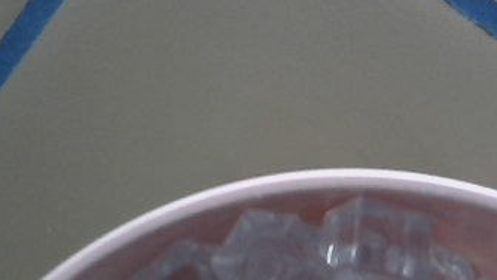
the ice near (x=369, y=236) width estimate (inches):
0.7
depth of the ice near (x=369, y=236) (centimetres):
18.0
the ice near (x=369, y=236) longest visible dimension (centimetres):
3.0
